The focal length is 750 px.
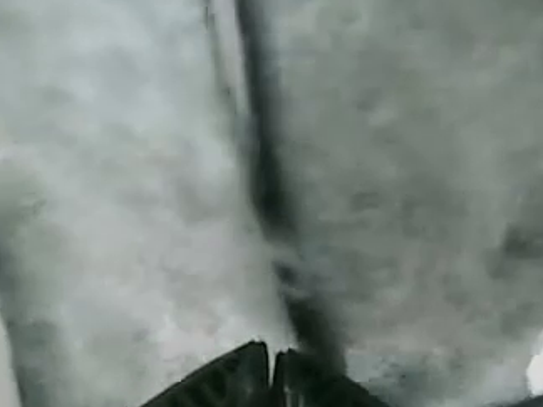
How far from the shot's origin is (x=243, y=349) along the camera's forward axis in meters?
0.121

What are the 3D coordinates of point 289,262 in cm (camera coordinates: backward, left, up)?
(-12.1, -0.3, -0.9)

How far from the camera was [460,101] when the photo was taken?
0.106 metres

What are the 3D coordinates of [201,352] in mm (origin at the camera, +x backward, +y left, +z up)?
(-130, 12, -26)

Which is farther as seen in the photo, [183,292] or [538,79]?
[183,292]

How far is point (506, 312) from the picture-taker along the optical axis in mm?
122

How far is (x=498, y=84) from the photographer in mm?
105

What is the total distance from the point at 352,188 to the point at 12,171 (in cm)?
5.1

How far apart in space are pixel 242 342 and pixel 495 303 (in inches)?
1.70

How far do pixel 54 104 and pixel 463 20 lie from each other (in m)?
0.058

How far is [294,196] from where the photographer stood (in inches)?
4.53

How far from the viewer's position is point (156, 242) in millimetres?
121

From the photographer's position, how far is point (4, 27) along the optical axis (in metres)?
0.107

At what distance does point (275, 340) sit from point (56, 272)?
37 millimetres

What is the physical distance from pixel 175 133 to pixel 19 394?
59mm

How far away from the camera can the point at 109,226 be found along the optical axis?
0.395 feet

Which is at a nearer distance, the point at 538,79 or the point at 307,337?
the point at 538,79

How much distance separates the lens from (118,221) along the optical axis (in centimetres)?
12.0

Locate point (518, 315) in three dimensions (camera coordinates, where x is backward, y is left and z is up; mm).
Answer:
(-122, -41, -19)

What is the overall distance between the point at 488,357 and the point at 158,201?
61 mm
